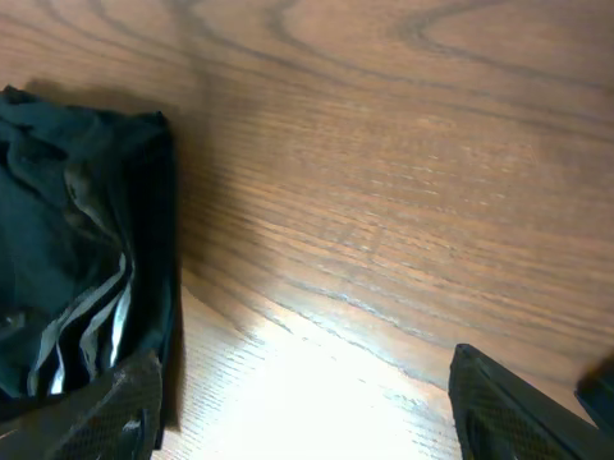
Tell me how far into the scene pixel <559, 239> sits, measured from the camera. 24.7 cm.
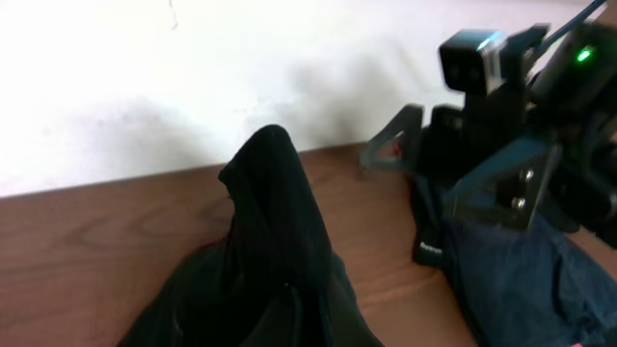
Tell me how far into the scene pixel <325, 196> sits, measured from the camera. 64.7 cm.
